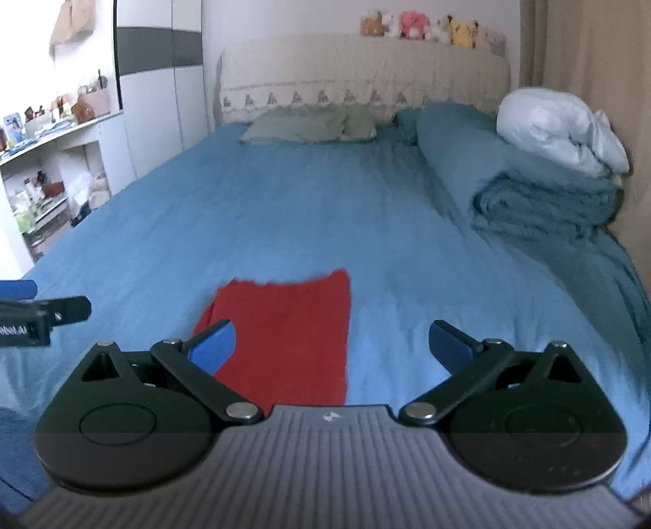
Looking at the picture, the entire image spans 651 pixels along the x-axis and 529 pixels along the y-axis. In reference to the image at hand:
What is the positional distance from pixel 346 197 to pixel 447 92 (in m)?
1.202

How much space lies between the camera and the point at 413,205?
844mm

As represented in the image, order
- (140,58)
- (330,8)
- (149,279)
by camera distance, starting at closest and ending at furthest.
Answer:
(149,279)
(140,58)
(330,8)

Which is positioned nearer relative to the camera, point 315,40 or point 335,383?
point 335,383

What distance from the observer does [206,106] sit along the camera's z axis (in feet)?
5.576

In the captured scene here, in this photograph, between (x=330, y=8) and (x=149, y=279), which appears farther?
(x=330, y=8)

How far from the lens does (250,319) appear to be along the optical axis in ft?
1.514

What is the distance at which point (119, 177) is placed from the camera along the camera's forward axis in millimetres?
1084

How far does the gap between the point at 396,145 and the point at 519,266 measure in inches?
40.55

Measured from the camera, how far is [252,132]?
1466mm

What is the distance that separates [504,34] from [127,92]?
2223mm

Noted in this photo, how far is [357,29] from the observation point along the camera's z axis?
4.664 feet

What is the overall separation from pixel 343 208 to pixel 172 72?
145.7 cm

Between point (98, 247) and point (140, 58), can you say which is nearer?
point (98, 247)

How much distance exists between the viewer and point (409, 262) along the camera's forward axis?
1.998 feet

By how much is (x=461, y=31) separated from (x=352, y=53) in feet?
2.420

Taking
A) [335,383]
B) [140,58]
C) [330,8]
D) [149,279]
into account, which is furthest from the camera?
[330,8]

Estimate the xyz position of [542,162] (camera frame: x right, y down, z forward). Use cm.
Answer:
(53.1, -24.6, 59.7)

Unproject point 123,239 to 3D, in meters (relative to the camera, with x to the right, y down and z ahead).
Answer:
(-0.565, -0.058, 0.683)

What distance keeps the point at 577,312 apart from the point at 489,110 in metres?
1.560

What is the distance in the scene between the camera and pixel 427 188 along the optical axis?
0.961 meters

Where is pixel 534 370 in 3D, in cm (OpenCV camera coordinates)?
(5.7, 3.1, 6.7)

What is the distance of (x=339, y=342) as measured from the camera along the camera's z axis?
1.387ft
